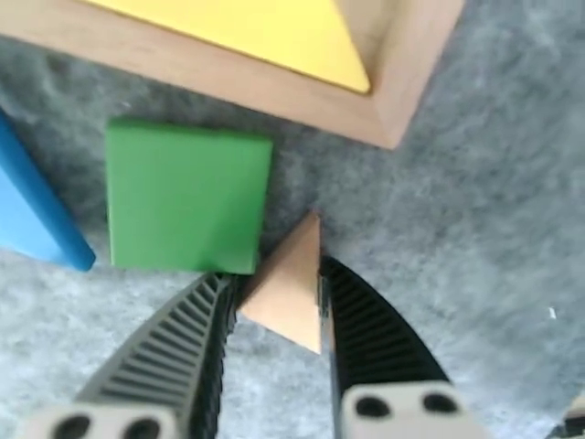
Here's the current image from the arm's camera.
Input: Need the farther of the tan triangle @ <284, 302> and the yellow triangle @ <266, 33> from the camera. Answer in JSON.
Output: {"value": "tan triangle"}
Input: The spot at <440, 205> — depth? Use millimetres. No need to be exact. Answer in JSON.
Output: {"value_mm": 118}
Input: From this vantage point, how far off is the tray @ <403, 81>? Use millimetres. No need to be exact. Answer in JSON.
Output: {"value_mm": 91}
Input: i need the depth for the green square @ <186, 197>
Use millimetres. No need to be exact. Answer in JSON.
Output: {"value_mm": 98}
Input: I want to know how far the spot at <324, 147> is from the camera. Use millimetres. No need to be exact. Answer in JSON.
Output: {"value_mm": 106}
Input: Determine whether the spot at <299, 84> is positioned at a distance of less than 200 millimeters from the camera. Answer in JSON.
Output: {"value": true}
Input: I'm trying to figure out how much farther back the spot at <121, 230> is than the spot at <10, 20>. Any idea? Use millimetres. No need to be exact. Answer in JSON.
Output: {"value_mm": 23}
